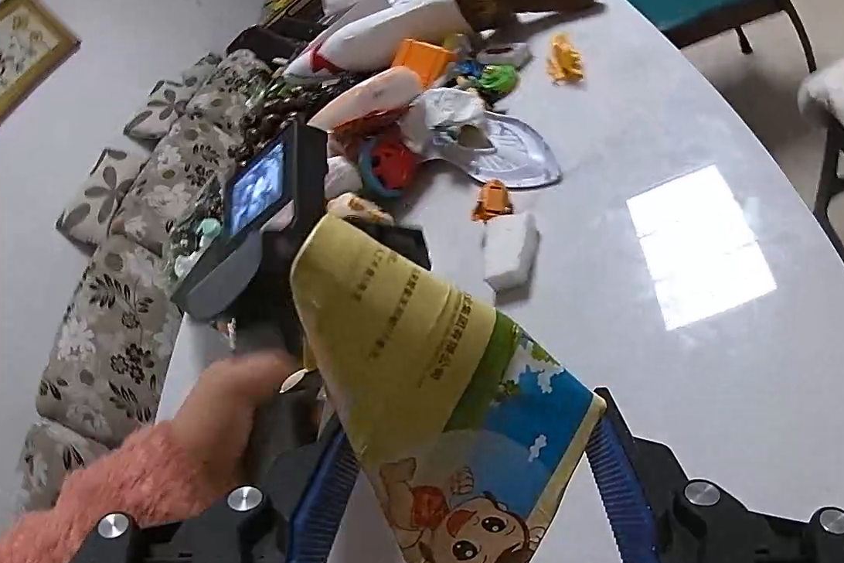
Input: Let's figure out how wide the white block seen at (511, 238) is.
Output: around 3.7 cm
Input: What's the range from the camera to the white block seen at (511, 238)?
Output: around 34.2 cm
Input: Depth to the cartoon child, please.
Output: around 9.3 cm
